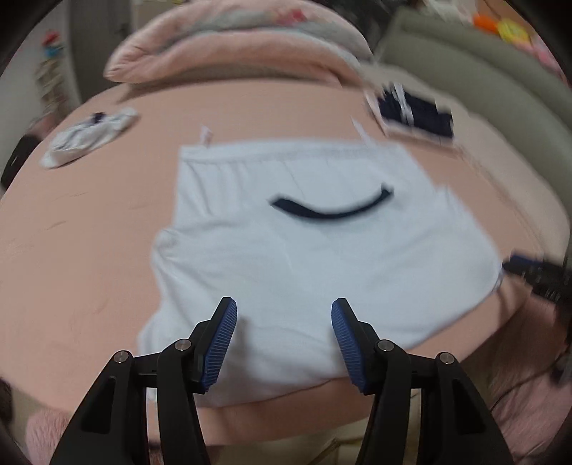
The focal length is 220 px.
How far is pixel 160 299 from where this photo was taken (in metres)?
0.164

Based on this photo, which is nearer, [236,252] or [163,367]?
[163,367]

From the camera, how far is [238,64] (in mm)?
548

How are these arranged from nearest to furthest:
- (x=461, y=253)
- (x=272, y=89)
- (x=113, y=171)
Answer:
(x=461, y=253) < (x=113, y=171) < (x=272, y=89)

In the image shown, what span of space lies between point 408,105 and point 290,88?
13.07 inches

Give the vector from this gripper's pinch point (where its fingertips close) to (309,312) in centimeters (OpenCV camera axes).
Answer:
(2.0, 1.7, 2.6)

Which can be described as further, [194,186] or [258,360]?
[194,186]

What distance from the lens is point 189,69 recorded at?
21.43 inches

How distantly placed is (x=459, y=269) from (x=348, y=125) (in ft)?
1.110

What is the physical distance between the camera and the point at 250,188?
0.241m

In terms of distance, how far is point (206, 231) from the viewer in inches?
7.94

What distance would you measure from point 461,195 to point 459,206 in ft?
0.321

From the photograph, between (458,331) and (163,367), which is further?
(458,331)

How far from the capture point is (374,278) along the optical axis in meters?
0.175

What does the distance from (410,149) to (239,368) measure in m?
0.460

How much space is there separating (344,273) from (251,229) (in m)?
0.093

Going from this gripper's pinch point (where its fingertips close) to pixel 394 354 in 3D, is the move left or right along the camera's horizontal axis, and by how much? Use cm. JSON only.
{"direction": "right", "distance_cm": 3.9}

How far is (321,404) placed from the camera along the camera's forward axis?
127 millimetres

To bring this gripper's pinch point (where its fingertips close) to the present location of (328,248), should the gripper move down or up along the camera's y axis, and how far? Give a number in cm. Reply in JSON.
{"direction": "up", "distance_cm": 3.0}

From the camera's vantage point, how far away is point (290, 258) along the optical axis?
18.4 centimetres

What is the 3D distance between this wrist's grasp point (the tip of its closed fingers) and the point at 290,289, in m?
0.037

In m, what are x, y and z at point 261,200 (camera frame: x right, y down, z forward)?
(-0.022, -0.044, 0.228)

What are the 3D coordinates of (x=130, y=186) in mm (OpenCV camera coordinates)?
(-213, -79, 248)

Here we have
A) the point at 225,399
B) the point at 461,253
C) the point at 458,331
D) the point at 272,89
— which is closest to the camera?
the point at 225,399

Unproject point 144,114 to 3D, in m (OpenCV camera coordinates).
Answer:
(-0.355, -0.328, 0.411)

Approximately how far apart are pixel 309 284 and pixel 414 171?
27.7cm

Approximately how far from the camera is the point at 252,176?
25.5 cm
